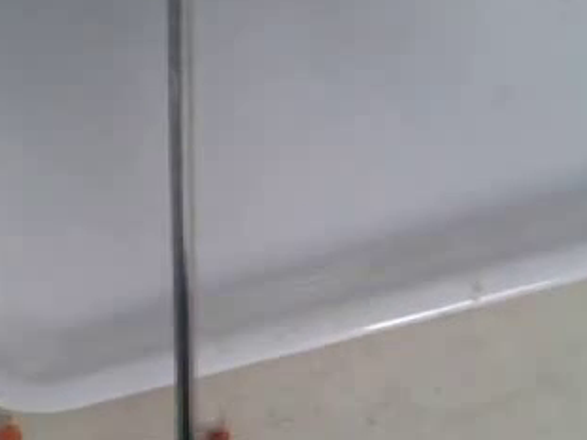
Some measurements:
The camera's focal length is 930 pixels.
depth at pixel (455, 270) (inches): 7.4
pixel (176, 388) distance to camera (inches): 7.6
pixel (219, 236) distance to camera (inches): 7.8
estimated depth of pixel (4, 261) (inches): 8.1
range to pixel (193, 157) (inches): 8.0
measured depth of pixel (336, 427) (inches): 7.4
